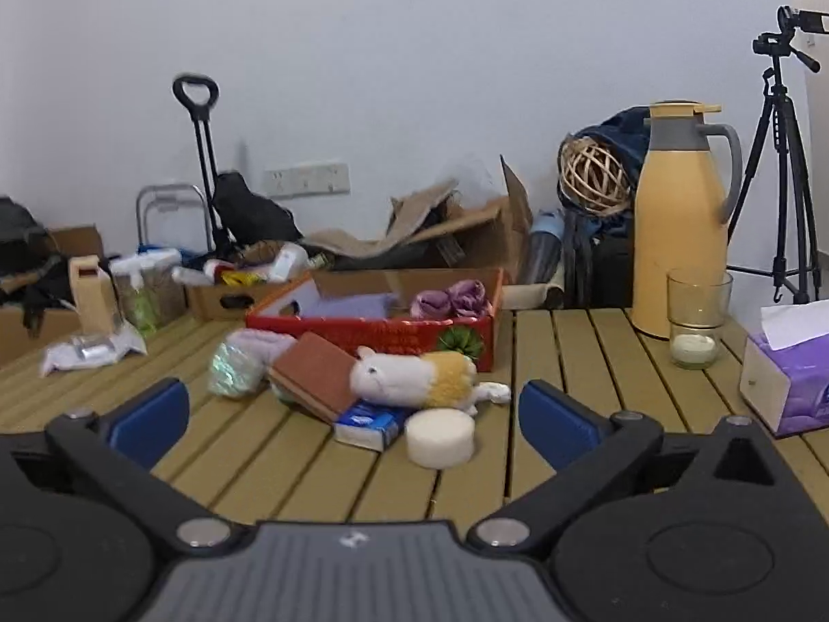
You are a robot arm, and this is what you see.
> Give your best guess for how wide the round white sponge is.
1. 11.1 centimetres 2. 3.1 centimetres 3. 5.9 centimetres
3.
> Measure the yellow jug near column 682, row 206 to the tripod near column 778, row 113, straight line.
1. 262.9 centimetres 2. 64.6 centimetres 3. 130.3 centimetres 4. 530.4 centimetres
2.
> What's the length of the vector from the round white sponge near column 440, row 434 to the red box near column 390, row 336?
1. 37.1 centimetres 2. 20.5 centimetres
2.
